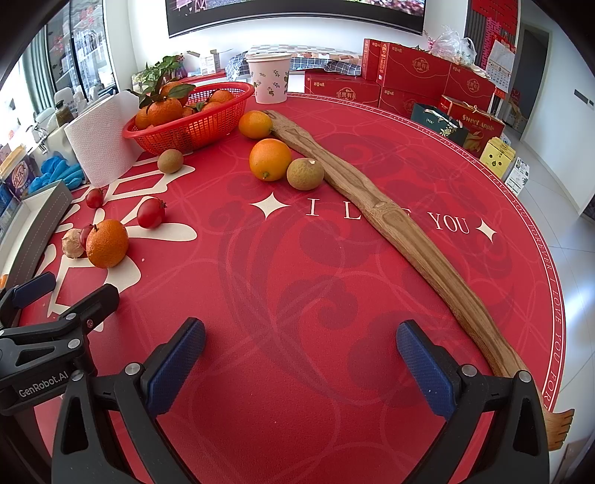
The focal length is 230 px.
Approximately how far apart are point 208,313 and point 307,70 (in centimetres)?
150.4

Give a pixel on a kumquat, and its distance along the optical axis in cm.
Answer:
(270,159), 15.9 cm

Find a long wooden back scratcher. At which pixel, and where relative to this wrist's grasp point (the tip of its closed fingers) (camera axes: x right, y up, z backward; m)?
[402, 238], offset (0.065, 0.047, -0.008)

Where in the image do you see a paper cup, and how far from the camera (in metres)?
[269,78], 0.265 metres

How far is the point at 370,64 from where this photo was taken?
0.95m

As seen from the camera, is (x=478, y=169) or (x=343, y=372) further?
(x=478, y=169)

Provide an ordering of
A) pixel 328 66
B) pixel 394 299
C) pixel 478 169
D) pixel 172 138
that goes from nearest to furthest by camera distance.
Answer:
pixel 394 299 < pixel 172 138 < pixel 478 169 < pixel 328 66

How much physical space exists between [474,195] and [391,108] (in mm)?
1197

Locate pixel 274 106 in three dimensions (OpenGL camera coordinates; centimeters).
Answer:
(-3.9, 22.7, -29.7)

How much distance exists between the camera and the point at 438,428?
3.04 inches

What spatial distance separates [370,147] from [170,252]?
0.21 meters

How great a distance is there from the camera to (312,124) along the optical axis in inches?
9.90

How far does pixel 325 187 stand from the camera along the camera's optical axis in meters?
0.18

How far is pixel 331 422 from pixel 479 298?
0.403 ft

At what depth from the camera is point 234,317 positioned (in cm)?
11.6

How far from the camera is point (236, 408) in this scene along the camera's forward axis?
0.291ft

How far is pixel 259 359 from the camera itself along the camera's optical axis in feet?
0.34

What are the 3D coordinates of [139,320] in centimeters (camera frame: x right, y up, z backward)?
(-9.8, -4.0, -11.2)

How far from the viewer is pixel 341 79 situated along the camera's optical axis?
98.4 cm

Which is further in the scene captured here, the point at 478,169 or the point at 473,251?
the point at 478,169
